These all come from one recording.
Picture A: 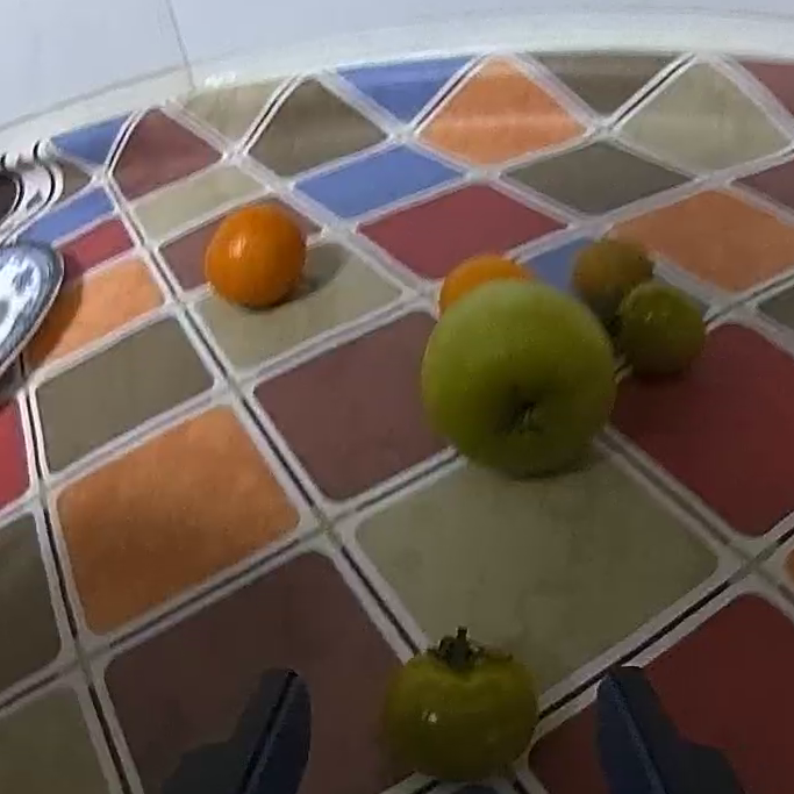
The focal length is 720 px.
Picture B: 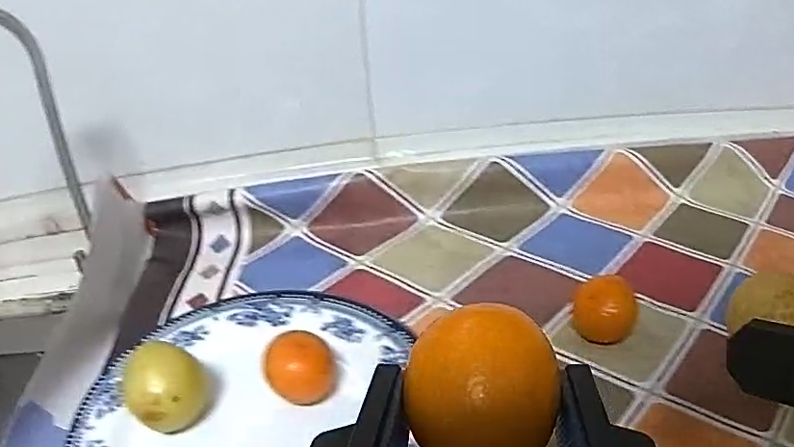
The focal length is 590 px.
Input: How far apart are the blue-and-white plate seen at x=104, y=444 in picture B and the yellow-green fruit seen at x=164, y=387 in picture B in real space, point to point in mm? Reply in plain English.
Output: roughly 59 millimetres
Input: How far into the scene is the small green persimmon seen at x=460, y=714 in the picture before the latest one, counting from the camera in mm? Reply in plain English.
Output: 127 millimetres.
